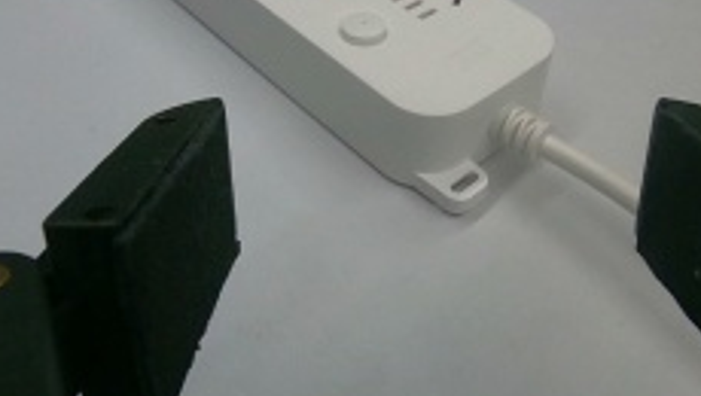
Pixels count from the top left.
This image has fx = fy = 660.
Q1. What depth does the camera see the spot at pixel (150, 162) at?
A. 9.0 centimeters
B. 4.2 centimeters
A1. A. 9.0 centimeters

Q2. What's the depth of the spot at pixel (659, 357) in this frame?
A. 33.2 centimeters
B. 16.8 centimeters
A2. B. 16.8 centimeters

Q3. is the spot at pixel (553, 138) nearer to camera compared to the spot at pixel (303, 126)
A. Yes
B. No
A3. A. Yes

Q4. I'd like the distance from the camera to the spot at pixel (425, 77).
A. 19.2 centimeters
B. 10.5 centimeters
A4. A. 19.2 centimeters

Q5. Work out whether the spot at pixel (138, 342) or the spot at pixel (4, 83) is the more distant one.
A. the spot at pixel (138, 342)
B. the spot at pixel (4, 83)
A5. B. the spot at pixel (4, 83)

